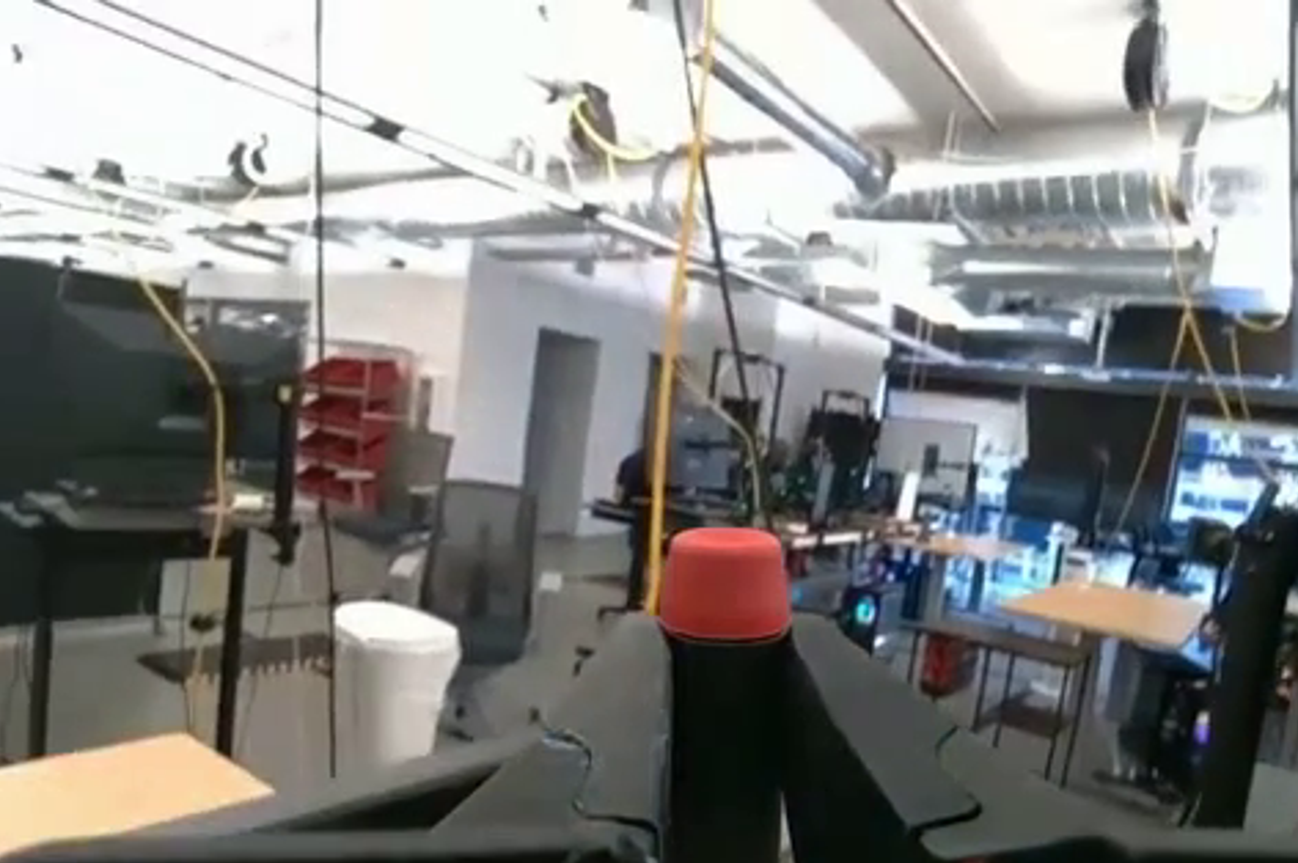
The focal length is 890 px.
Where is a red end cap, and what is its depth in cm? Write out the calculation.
Pixel: (724, 586)
Opposite edges: (664, 584), (785, 584)
Size in the image = 785 - 664 = 121 px
Real size ≈ 1.3 cm
Distance = focal length · real size / size in the image = 890 · 1.3 / 121 = 9.6 cm
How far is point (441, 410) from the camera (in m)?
5.09
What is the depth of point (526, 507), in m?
3.76
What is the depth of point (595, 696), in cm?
8.0
